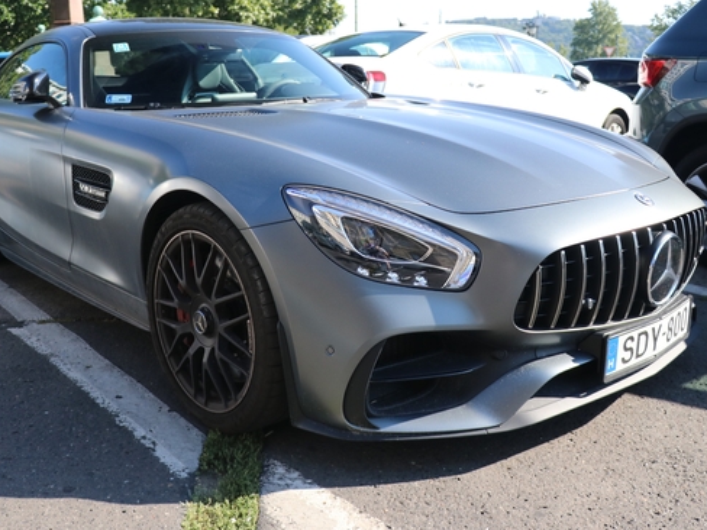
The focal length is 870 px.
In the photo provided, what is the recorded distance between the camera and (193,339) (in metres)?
3.01

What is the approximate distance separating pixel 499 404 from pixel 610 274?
55 cm

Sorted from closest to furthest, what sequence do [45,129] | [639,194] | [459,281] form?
1. [459,281]
2. [639,194]
3. [45,129]

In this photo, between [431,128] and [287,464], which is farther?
[431,128]

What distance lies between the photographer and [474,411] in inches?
99.8

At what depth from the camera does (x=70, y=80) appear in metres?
3.86

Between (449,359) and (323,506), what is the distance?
1.85 feet

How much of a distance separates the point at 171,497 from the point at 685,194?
6.90 feet

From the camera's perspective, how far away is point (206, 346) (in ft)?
9.45

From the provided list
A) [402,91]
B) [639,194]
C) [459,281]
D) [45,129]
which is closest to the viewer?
[459,281]

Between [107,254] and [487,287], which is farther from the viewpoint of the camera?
[107,254]

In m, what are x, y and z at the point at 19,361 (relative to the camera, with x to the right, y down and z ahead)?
(-1.40, 0.40, 3.64)

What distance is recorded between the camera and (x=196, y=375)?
2.97m

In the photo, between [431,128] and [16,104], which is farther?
[16,104]

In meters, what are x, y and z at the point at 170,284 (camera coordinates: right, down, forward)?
(-0.63, 0.07, 3.00)

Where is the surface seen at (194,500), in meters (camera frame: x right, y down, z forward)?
(-0.46, 0.68, 2.50)

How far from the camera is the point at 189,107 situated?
3.68 metres

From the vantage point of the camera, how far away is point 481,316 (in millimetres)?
2490

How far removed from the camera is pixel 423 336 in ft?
8.56

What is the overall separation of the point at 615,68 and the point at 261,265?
62.8ft

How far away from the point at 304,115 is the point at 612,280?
139cm

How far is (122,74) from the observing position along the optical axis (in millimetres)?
3833

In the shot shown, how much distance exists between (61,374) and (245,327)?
43.8 inches
